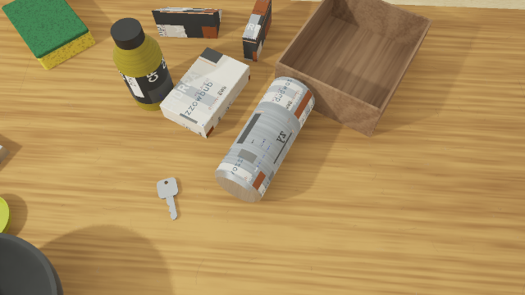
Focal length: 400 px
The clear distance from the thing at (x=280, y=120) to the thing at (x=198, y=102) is 3.7 centimeters.
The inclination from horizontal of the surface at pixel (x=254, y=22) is 0 deg.
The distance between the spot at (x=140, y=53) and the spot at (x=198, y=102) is 8.1 centimeters.
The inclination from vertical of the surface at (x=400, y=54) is 90 deg.
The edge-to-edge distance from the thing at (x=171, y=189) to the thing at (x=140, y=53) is 9.1 centimeters.
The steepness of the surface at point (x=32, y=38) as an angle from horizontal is 0 deg.
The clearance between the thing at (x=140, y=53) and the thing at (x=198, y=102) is 0.5 centimeters.
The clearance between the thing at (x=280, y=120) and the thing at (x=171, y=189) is 4.6 centimeters.
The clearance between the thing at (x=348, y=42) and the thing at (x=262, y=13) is 4.1 centimeters.
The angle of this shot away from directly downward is 27 deg.
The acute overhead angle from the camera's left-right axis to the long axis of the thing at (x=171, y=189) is 73 deg.
